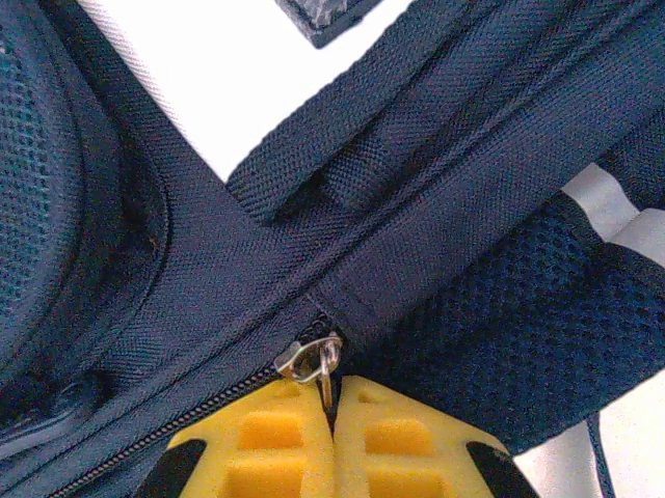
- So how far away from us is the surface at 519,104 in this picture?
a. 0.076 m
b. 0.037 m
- a
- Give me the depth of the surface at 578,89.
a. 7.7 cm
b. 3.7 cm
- a
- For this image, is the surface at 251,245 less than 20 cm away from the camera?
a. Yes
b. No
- a
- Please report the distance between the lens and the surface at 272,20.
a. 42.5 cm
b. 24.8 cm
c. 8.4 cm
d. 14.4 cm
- c
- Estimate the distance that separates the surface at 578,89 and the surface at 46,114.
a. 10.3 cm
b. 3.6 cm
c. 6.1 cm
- a
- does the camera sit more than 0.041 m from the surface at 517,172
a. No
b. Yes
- b
